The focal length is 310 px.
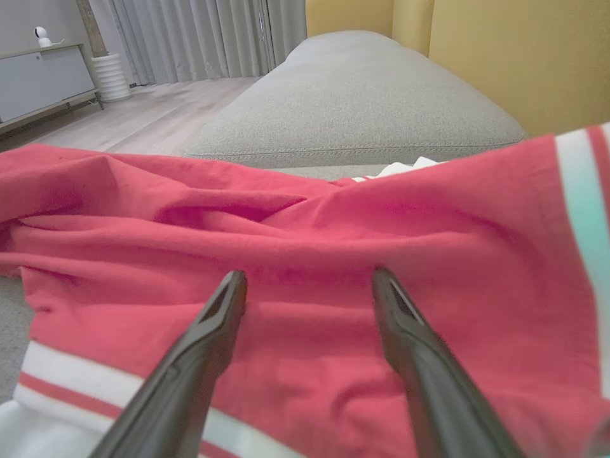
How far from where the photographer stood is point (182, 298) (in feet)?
0.407

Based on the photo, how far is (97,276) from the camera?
5.23 inches

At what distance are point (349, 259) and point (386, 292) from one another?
2.3cm

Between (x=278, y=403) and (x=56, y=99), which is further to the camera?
(x=56, y=99)

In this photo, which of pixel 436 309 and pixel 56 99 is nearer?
pixel 436 309

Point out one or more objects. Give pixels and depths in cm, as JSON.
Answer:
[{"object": "red cloth", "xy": [305, 254], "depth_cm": 11.3}]

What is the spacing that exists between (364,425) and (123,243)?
4.68 inches

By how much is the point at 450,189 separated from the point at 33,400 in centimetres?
15.6

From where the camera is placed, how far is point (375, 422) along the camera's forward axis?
0.081 m

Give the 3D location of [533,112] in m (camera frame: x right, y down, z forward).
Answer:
(0.372, -0.190, 0.517)

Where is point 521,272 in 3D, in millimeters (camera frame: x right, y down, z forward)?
(70, 14, 100)

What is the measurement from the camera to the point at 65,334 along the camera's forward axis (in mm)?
111

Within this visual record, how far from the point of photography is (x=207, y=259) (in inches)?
4.97

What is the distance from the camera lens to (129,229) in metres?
0.136

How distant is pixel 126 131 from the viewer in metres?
1.977

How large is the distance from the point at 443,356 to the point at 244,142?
463mm

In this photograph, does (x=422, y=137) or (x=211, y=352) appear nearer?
(x=211, y=352)

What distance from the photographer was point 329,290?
0.377ft
